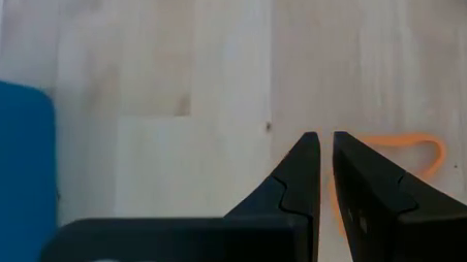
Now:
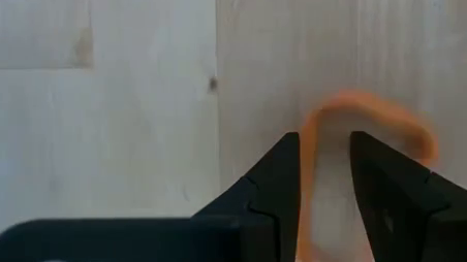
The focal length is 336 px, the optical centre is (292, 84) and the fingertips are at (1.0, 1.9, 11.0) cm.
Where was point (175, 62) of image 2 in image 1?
[244, 112]
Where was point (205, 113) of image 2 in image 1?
[262, 147]
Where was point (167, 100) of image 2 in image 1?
[238, 138]
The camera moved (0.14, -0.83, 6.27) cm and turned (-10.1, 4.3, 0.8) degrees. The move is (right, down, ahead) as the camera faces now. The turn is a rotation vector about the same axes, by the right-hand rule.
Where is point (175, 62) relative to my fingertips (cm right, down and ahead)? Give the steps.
Same point in image 1: (244, 112)
Lens distortion: small
With the camera's turn undone = (244, 112) rotated by (10.1, -4.3, -0.8) degrees = (218, 53)
Disparity in x = 218 - 175 = 43 px
Pixels from centre = 218 - 292 = -74 px
Depth = (focal length * move right - pixels from centre * move ahead) / disparity = (336 * 0.14 - (-74) * 6.27) / 43 = (47.04 - (-463.98)) / 43 = 511.02 / 43 = 11.9 cm
Right of the camera = (x - centre x) * depth / focal length = (175 - 292) * 11.9 / 336 = -4.1 cm
Down from the camera = (y - centre y) * depth / focal length = (62 - 84) * 11.9 / 336 = -0.8 cm
From the fingertips = (right, down, depth) - fingertips = (-4.1, -0.8, 11.9) - (1.0, 1.9, 11.0) = (-5.1, -2.7, 0.9) cm
If I closed now, would that point be between the fingertips? no
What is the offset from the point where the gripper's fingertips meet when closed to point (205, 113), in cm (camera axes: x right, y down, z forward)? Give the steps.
Same point in image 1: (262, 147)
Lens distortion: small
With the camera's turn undone = (262, 147) rotated by (10.1, -4.3, -0.8) degrees = (238, 88)
Disparity in x = 238 - 205 = 33 px
Pixels from centre = 238 - 292 = -54 px
Depth = (focal length * move right - pixels from centre * move ahead) / disparity = (336 * 0.14 - (-54) * 6.27) / 33 = (47.04 - (-338.58)) / 33 = 385.62 / 33 = 11.7 cm
Right of the camera = (x - centre x) * depth / focal length = (205 - 292) * 11.7 / 336 = -3.0 cm
Down from the camera = (y - centre y) * depth / focal length = (113 - 84) * 11.7 / 336 = 1.0 cm
From the fingertips = (right, down, depth) - fingertips = (-3.0, 1.0, 11.7) - (1.0, 1.9, 11.0) = (-4.0, -0.9, 0.7) cm
If I closed now, would that point be between the fingertips? maybe
